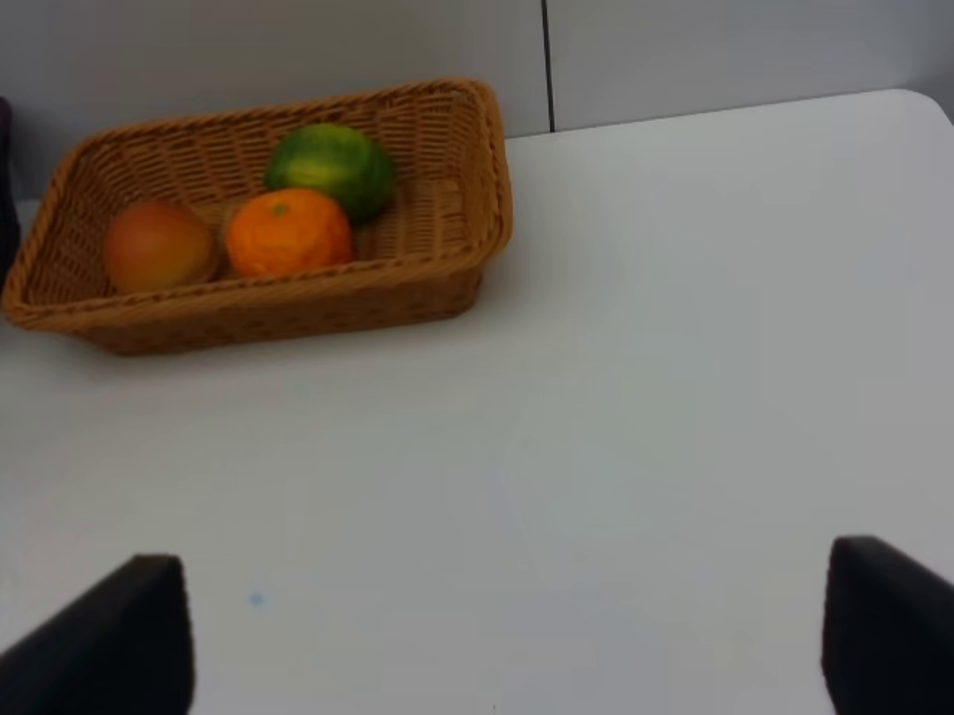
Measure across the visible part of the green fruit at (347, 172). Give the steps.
Real span ≈ 7.7 cm
Edges: (278, 146), (392, 190)
Span in the image = √((392 - 278)² + (190 - 146)²) = 122 px
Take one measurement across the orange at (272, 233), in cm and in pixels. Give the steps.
Real span ≈ 7.2 cm
Edges: (227, 240), (348, 222)
Span in the image = √((348 - 227)² + (240 - 222)²) = 122 px
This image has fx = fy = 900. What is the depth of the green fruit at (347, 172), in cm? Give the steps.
Depth = focal length · real span / span in the image = 900 · 7.7 / 122 = 56.8 cm
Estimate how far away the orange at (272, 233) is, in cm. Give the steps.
Depth = focal length · real span / span in the image = 900 · 7.2 / 122 = 53.1 cm
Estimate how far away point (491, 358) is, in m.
0.523
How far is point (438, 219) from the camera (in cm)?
60.3
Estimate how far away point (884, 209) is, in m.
0.565
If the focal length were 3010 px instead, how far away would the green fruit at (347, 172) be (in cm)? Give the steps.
Depth = focal length · real span / span in the image = 3010 · 7.7 / 122 = 190.0 cm
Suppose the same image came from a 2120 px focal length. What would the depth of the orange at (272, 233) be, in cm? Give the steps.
Depth = focal length · real span / span in the image = 2120 · 7.2 / 122 = 125.1 cm
